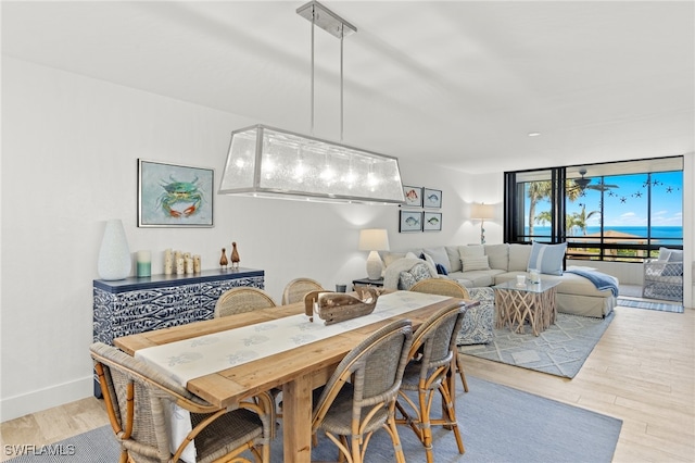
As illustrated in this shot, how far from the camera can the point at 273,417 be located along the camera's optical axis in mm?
1713

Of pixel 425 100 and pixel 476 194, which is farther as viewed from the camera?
pixel 476 194

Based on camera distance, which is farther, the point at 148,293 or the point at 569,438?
the point at 148,293

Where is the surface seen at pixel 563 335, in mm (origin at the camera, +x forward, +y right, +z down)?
(4621, 2532, 1218)

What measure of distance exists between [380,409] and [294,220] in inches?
121

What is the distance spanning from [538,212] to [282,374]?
8.35 metres

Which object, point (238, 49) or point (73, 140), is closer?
point (238, 49)

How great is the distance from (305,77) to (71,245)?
216 centimetres

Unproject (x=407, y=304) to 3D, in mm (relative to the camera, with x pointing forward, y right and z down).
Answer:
(2779, 426, 518)

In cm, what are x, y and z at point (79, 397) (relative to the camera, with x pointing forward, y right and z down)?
(301, -205, 127)

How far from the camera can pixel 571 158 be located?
6.44m

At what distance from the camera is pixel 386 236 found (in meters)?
5.54

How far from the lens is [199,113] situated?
12.1ft

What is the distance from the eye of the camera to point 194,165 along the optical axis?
12.0 feet

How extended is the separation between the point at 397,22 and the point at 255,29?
0.81 metres

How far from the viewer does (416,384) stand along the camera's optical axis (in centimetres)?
220

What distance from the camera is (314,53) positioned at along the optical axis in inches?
101

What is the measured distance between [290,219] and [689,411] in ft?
12.7

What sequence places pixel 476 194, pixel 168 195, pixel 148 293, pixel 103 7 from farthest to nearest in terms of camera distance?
pixel 476 194 > pixel 168 195 > pixel 148 293 > pixel 103 7

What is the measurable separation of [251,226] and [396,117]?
1896 millimetres

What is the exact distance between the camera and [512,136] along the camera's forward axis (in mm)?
4887

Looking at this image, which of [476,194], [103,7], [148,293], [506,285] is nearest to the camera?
[103,7]

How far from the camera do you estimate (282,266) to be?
4508 mm
